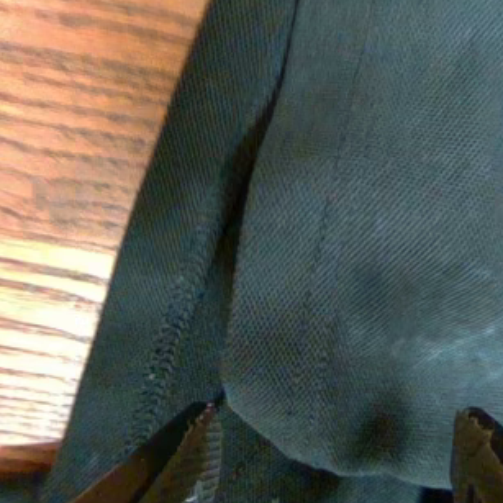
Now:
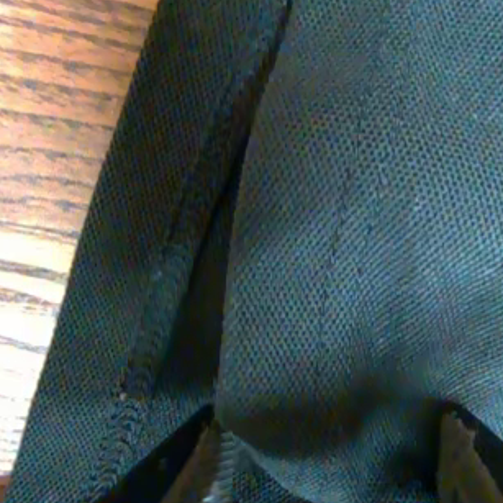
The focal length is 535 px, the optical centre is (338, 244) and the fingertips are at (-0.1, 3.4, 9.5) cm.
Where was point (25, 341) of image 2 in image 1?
[73, 332]
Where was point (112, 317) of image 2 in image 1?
[143, 312]
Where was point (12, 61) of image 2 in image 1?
[68, 114]
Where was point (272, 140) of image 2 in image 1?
[270, 173]
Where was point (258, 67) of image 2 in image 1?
[258, 118]
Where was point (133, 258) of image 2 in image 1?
[161, 266]
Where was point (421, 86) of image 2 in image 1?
[385, 133]
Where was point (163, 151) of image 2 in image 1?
[184, 182]
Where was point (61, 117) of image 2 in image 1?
[105, 156]
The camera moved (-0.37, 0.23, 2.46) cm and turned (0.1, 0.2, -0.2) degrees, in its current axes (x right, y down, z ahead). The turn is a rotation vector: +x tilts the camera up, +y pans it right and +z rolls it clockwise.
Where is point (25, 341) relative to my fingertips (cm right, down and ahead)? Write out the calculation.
In image 1: (73, 332)
Lens distortion: small
Corrected for the turn = (73, 332) rotated by (-0.1, -0.2, 0.2) degrees = (70, 332)
Parallax in x = 70 - 25 = 45 px
Pixels from centre = 70 - 338 = -268 px
Depth = (focal length * move right - pixels from centre * move ahead) / parallax = (535 * (-0.37) - (-268) * 2.46) / 45 = (-197.95 - (-659.28)) / 45 = 461.33 / 45 = 10.3 cm
Right of the camera = (x - centre x) * depth / focal length = (25 - 338) * 10.3 / 535 = -6.0 cm
Down from the camera = (y - centre y) * depth / focal length = (341 - 244) * 10.3 / 535 = 1.9 cm
From the fingertips = (right, down, depth) - fingertips = (-6.0, 1.9, 10.3) - (-0.1, 3.4, 9.5) = (-5.9, -1.5, 0.8) cm
If I closed now, would that point be between the fingertips? no
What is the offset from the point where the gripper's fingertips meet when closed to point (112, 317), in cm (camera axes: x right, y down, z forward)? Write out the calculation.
In image 1: (143, 312)
Lens distortion: small
Corrected for the turn = (143, 312) rotated by (-0.1, -0.2, 0.2) degrees = (141, 312)
Parallax in x = 141 - 112 = 29 px
Pixels from centre = 141 - 338 = -197 px
Depth = (focal length * move right - pixels from centre * move ahead) / parallax = (535 * (-0.37) - (-197) * 2.46) / 29 = (-197.95 - (-484.62)) / 29 = 286.67 / 29 = 9.9 cm
Right of the camera = (x - centre x) * depth / focal length = (112 - 338) * 9.9 / 535 = -4.2 cm
Down from the camera = (y - centre y) * depth / focal length = (317 - 244) * 9.9 / 535 = 1.4 cm
From the fingertips = (right, down, depth) - fingertips = (-4.2, 1.4, 9.9) - (-0.1, 3.4, 9.5) = (-4.1, -2.0, 0.4) cm
If I closed now, would that point be between the fingertips? maybe
